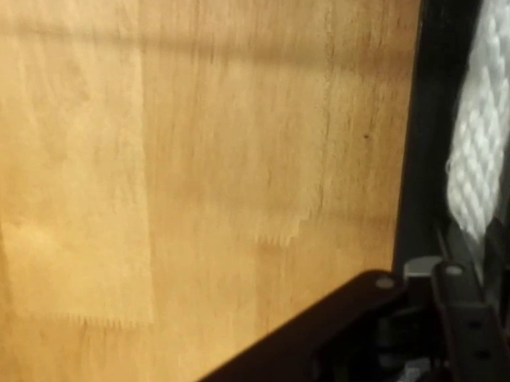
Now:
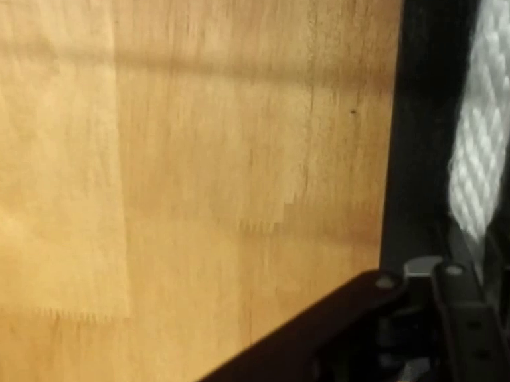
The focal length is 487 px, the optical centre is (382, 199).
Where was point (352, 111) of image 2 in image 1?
[365, 135]
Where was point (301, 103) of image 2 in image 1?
[318, 128]
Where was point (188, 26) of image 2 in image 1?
[212, 57]
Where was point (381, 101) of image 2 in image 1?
[392, 126]
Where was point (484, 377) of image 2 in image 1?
on the gripper
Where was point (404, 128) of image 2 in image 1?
[417, 164]
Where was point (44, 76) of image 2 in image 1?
[75, 101]
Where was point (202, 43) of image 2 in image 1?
[225, 72]
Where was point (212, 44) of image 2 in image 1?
[234, 73]
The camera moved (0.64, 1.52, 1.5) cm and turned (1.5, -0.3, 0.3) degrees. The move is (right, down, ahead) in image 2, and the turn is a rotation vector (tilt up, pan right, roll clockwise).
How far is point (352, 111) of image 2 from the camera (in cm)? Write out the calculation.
Same point in image 1: (365, 135)
Lens distortion: small
With the camera's turn undone = (365, 135) rotated by (-1.5, 0.3, -0.3) degrees = (367, 148)
Shift in y = 148 - 111 = 37 px
Pixels from centre = 148 - 199 = -51 px
Depth = (focal length * move down - pixels from centre * move ahead) / shift = (487 * 1.52 - (-51) * 1.5) / 37 = (740.24 - (-76.5)) / 37 = 816.74 / 37 = 22.1 cm
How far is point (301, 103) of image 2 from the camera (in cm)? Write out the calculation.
Same point in image 1: (318, 128)
Lens distortion: small
With the camera's turn undone = (318, 128) rotated by (-1.5, 0.3, -0.3) degrees = (320, 141)
Shift in y = 141 - 103 = 38 px
Pixels from centre = 141 - 199 = -58 px
Depth = (focal length * move down - pixels from centre * move ahead) / shift = (487 * 1.52 - (-58) * 1.5) / 38 = (740.24 - (-87)) / 38 = 827.24 / 38 = 21.8 cm
